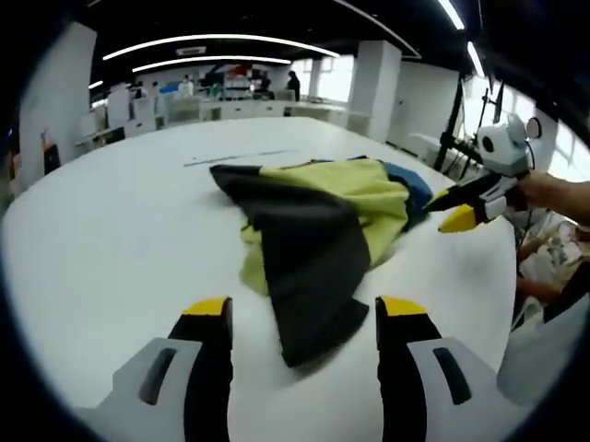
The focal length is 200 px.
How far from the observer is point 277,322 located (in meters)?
0.125

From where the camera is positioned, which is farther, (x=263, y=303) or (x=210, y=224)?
(x=210, y=224)

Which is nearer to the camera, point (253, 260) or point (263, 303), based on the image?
point (263, 303)

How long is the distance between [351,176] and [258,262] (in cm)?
20.5

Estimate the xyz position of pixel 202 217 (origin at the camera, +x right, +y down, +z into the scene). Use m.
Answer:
(-0.126, 0.001, 0.222)

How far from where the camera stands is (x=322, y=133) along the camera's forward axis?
72.4 cm

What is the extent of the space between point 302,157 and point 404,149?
4.778 m

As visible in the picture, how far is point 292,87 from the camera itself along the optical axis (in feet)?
12.177

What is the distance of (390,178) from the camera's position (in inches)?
11.30

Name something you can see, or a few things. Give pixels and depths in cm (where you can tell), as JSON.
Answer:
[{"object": "thin pale strip", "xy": [239, 158], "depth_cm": 40.1}, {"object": "dark stand", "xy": [452, 125], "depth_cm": 59.4}, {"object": "white table", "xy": [112, 229]}]

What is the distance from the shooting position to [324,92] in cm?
488.2

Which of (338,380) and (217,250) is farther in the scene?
(217,250)

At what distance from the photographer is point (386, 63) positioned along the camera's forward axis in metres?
2.923

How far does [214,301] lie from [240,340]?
48 mm

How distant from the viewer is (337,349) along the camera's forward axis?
0.116 meters

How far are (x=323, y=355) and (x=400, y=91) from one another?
539.7 centimetres

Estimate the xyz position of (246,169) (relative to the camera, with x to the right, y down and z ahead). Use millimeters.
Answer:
(-77, -64, 255)

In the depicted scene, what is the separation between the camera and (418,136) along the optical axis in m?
1.811
